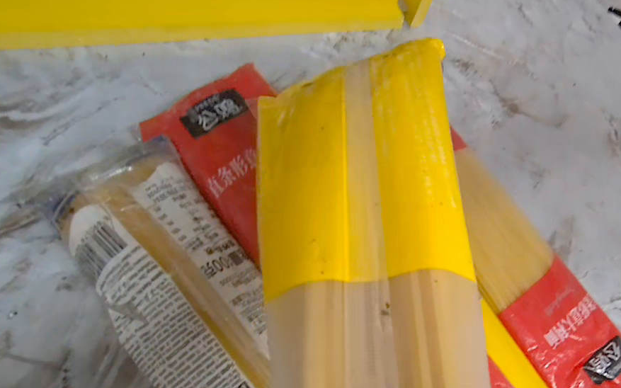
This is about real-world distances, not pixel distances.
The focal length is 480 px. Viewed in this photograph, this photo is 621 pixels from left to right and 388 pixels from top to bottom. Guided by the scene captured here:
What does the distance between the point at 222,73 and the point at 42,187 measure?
0.14 meters

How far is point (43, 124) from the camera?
0.34 metres

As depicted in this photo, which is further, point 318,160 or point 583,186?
point 583,186

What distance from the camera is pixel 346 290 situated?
10.9 centimetres

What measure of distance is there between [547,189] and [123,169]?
339 mm

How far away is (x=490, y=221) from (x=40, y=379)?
0.28 meters

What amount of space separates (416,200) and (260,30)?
0.33m

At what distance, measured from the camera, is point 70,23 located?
37.3cm

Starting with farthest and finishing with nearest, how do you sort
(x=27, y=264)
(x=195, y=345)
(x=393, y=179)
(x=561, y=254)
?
(x=561, y=254)
(x=27, y=264)
(x=195, y=345)
(x=393, y=179)

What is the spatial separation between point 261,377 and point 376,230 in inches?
5.92

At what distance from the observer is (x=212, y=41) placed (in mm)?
408

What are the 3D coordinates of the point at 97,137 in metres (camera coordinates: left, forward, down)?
(0.126, 0.339, -0.028)

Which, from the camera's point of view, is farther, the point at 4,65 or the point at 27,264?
the point at 4,65

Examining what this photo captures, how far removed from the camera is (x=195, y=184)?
0.31m

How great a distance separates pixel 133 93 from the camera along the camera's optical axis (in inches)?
14.33

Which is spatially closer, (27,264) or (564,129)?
(27,264)

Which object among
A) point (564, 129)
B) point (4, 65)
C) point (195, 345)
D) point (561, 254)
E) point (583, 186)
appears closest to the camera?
point (195, 345)

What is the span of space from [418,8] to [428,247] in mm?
400

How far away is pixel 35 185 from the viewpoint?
0.31m

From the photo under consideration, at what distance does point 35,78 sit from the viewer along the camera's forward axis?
13.87 inches

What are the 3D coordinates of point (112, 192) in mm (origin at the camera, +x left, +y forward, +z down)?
(101, 284, 3)

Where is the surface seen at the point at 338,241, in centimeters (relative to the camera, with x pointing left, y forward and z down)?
(-0.8, 12.0, 1.2)

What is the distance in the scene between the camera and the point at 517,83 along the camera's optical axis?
485 millimetres
